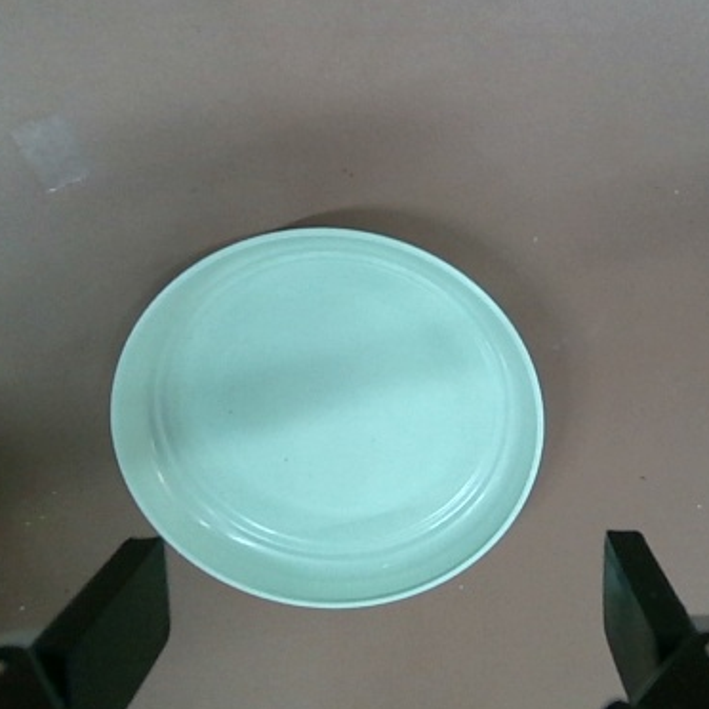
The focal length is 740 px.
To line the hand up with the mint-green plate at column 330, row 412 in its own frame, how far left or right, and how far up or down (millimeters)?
42 mm left / 24 mm down
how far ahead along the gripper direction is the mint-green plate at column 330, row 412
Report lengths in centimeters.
19.6 cm
